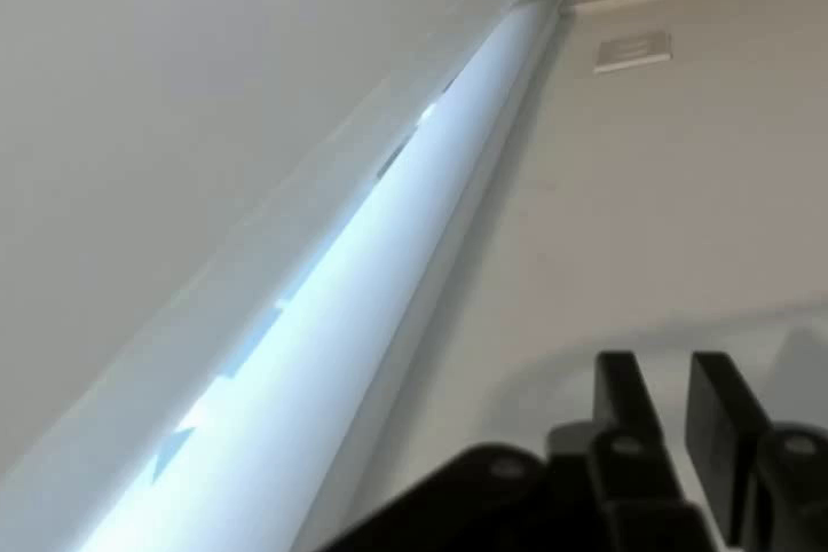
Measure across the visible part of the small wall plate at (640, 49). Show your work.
True size: about 7.0 cm
Edge pixels: (596, 57), (670, 44)
Apparent size = sqrt((670 - 596)^2 + (57 - 44)^2) = 75 px
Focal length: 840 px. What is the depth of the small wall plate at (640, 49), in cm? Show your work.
Depth = focal length * true size / apparent size = 840 * 7.0 / 75 = 78.4 cm
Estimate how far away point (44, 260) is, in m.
0.261
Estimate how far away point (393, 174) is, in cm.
53.0
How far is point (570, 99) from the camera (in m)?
0.715
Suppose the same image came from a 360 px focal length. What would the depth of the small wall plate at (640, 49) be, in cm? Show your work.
Depth = focal length * true size / apparent size = 360 * 7.0 / 75 = 33.6 cm
